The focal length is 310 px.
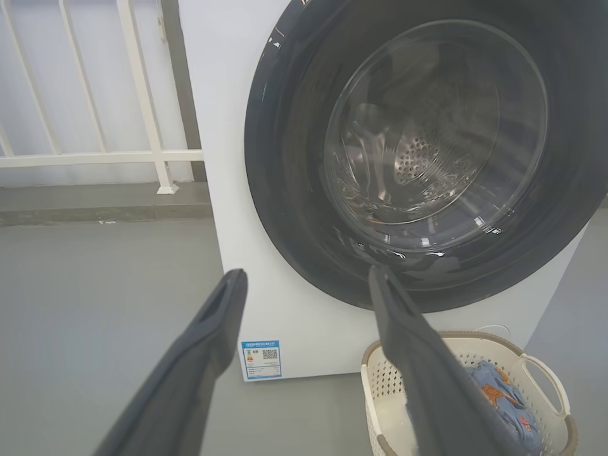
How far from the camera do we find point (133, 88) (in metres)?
1.006

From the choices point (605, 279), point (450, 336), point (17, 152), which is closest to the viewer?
point (450, 336)

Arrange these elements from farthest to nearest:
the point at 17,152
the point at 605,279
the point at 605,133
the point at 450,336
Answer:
1. the point at 17,152
2. the point at 605,279
3. the point at 450,336
4. the point at 605,133

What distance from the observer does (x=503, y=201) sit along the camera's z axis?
1.436 feet

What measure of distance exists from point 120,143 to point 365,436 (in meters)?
1.142

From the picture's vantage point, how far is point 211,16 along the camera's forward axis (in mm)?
301

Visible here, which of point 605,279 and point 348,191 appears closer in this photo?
point 348,191

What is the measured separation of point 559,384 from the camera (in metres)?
0.435

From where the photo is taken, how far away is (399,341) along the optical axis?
0.083m

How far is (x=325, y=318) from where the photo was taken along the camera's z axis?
518 mm

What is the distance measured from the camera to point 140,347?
2.240 ft

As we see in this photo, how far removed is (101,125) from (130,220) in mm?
340

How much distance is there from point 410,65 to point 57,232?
4.150ft

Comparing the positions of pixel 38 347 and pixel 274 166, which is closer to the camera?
pixel 274 166

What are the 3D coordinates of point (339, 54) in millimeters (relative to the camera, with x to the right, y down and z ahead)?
(37, -183, 322)

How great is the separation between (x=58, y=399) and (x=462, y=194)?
31.31 inches

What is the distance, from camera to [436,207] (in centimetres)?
48.2

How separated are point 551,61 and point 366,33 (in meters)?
0.216

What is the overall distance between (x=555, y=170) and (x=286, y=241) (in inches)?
14.45

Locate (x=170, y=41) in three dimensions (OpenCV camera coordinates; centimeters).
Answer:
(-40.3, -56.1, 92.7)

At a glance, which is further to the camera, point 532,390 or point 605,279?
point 605,279

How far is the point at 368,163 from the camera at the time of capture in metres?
0.446

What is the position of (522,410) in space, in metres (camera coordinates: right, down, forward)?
(0.330, 0.277, 0.452)
